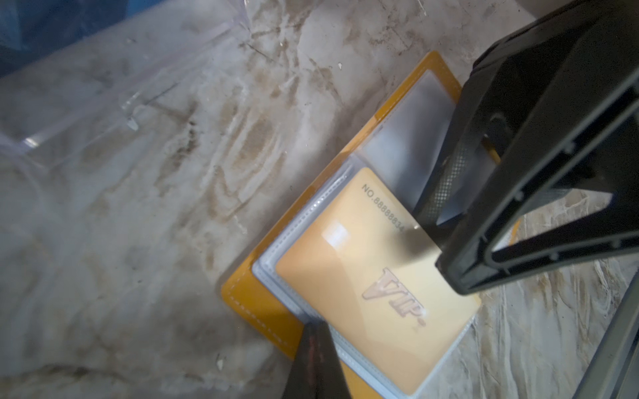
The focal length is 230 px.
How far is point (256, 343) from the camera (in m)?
0.093
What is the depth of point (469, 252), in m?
0.074
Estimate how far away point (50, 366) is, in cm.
6.9
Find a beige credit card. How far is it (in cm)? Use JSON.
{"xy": [358, 265], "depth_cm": 9.3}
